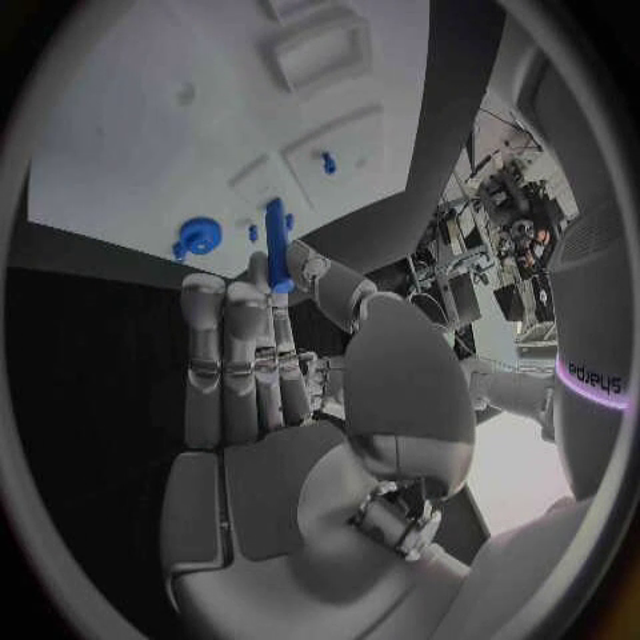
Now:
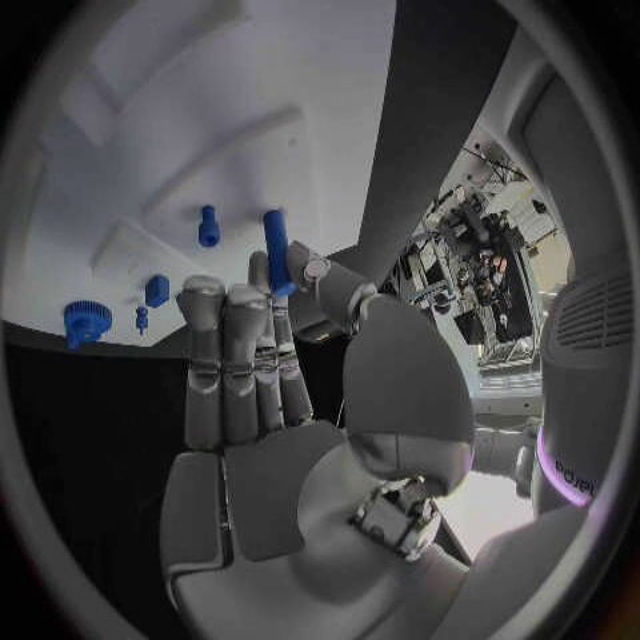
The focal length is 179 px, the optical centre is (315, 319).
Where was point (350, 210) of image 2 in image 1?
[401, 163]
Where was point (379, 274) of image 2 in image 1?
[420, 223]
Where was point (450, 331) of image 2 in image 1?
[489, 304]
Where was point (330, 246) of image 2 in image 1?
[386, 190]
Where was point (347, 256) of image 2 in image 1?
[394, 204]
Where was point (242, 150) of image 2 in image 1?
[351, 123]
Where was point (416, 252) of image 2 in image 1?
[455, 217]
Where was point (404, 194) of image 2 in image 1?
[437, 153]
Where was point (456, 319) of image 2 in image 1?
[496, 292]
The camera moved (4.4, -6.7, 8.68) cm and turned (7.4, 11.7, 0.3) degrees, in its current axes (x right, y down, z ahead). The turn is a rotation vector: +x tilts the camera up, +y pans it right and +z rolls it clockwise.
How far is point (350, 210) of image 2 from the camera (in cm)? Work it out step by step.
In image 1: (401, 163)
Lens distortion: too large to triangulate
Estimated depth ~ 16.0 cm
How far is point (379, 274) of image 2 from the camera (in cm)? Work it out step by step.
In image 1: (420, 223)
Lens distortion: too large to triangulate
Estimated depth ~ 38.6 cm
